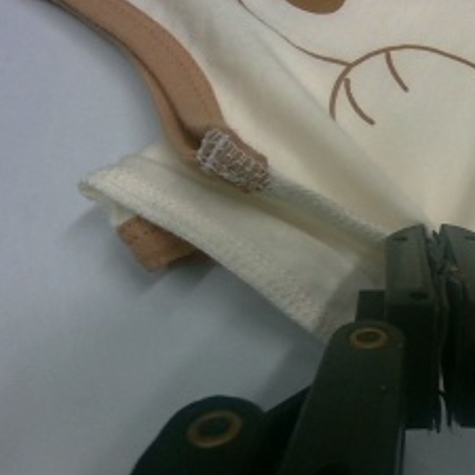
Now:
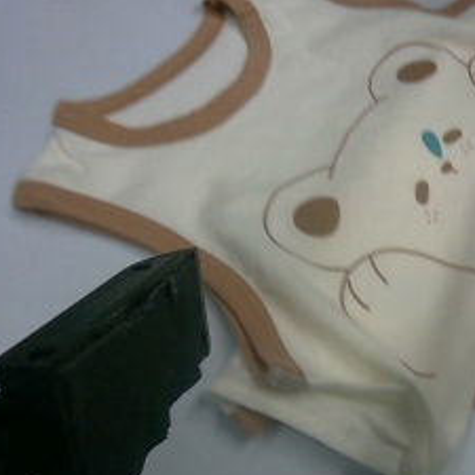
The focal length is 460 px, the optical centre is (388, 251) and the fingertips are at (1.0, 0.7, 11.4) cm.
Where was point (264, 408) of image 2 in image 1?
[176, 224]
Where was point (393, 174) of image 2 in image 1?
out of view
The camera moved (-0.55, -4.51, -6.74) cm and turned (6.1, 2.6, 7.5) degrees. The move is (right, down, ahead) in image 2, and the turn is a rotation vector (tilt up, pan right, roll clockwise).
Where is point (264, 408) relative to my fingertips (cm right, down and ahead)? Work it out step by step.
In image 1: (176, 224)
Lens distortion: small
Corrected for the turn = (176, 224) rotated by (-6.1, -2.6, -7.5) degrees = (151, 303)
Shift in x = 151 - 264 = -113 px
Pixels from centre = 151 - 388 = -237 px
Depth = (focal length * move right - pixels from centre * move ahead) / shift = (460 * (-0.55) - (-237) * (-6.74)) / (-113) = (-253 - 1597.38) / (-113) = -1850.38 / (-113) = 16.4 cm
Right of the camera = (x - centre x) * depth / focal length = (264 - 388) * 16.4 / 460 = -4.4 cm
Down from the camera = (y - centre y) * depth / focal length = (408 - 251) * 16.4 / 460 = 5.6 cm
Offset = (right, down, depth) - fingertips = (-4.4, 5.6, 16.4) - (1.0, 0.7, 11.4) = (-5.4, 4.9, 5.0) cm
Would the fingertips close on that exact spot? no
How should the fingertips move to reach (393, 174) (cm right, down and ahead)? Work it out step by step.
In image 1: out of view, so can't triangulate
Depth by eye ~ 22.9 cm
Right of the camera = (x - centre x) * depth / focal length = (393 - 388) * 22.9 / 460 = 0.2 cm
Down from the camera = (y - centre y) * depth / focal length = (174 - 251) * 22.9 / 460 = -3.8 cm
Offset = (right, down, depth) - fingertips = (0.2, -3.8, 22.9) - (1.0, 0.7, 11.4) = (-0.8, -4.5, 11.5) cm
Would the fingertips close on that exact spot? no
